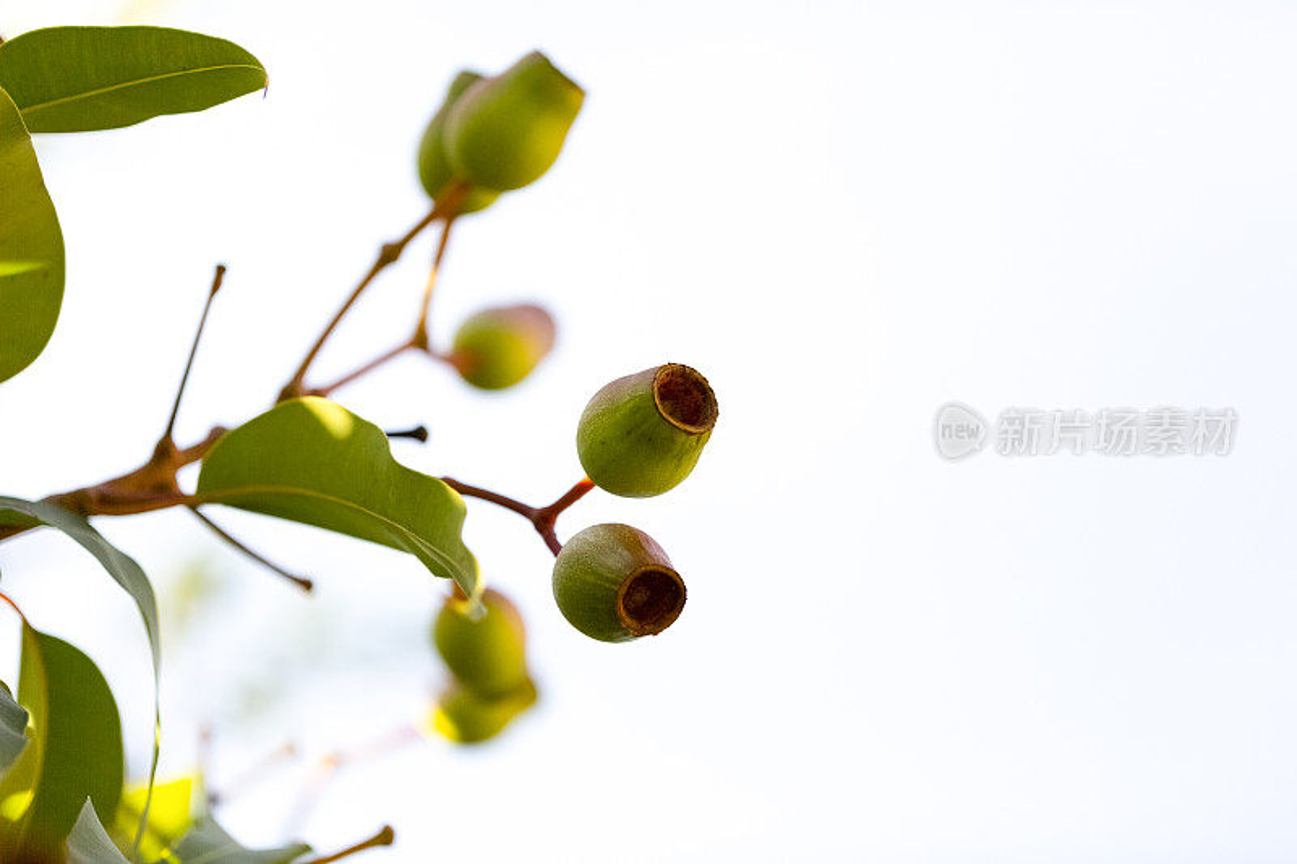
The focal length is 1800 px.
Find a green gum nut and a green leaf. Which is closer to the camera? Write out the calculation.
Green gum nut: at (436, 151), depth ≈ 36.2 cm
Green leaf: at (339, 485), depth ≈ 29.0 cm
Comparison: 29.0 < 36.2
Answer: green leaf
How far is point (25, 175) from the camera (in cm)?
27.8
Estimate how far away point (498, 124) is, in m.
0.340
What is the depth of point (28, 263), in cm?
28.5
